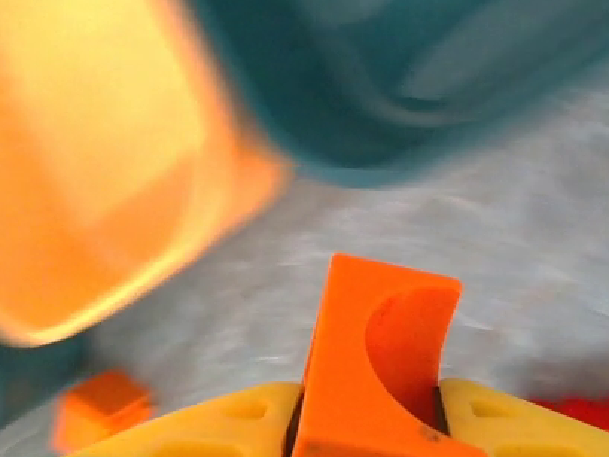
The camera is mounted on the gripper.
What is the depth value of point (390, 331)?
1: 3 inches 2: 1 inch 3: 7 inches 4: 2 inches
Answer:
1: 3 inches
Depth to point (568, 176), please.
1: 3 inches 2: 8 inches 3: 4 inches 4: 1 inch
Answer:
2: 8 inches
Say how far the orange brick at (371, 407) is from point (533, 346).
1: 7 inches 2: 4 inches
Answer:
1: 7 inches
